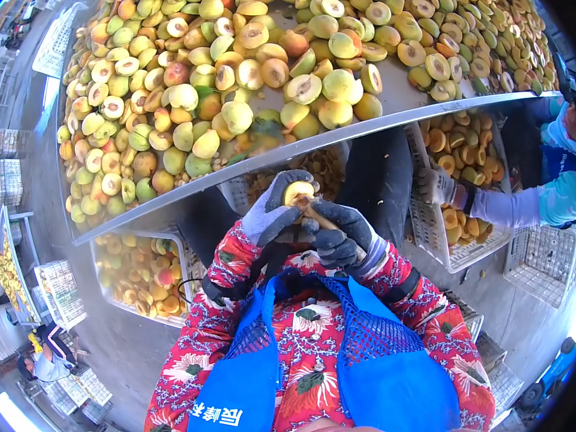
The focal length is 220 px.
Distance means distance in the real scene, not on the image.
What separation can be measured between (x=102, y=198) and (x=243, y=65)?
462 mm

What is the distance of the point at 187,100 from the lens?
0.347m

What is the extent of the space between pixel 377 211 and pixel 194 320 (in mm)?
398

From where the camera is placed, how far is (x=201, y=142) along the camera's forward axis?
359mm

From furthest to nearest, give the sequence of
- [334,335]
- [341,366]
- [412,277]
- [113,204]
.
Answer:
1. [113,204]
2. [412,277]
3. [334,335]
4. [341,366]

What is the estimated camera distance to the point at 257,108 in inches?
15.72

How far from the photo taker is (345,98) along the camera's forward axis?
12.81 inches

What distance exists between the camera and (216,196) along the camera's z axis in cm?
54.0

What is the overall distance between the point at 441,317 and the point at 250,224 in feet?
1.119

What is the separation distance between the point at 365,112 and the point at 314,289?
1.107 feet

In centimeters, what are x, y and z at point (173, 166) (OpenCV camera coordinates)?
(-23.5, -10.2, 40.6)

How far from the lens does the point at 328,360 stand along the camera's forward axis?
0.700ft

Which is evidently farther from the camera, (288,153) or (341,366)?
(288,153)

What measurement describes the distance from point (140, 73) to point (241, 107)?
293 mm

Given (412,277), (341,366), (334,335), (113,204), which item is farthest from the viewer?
(113,204)

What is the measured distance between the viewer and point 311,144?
14.03 inches

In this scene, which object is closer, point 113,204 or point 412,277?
point 412,277

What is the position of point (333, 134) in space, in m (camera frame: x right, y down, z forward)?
(0.077, -0.135, 0.348)

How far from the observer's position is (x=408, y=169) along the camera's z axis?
42.8 cm

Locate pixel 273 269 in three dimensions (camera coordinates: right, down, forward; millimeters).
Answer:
(-30, 116, 467)

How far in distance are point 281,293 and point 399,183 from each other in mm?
321

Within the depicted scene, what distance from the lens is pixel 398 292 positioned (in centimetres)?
30.7
